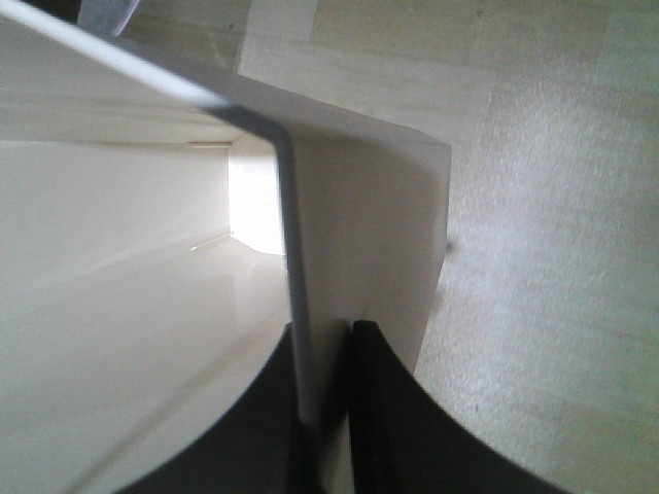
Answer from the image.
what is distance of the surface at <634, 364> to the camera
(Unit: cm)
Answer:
79.5
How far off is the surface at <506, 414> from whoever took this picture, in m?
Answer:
0.835
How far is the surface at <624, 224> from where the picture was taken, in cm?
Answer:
80.4
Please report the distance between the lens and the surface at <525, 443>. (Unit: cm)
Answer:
82.8
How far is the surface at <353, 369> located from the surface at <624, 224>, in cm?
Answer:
84.5
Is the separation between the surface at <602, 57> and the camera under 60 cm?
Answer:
No
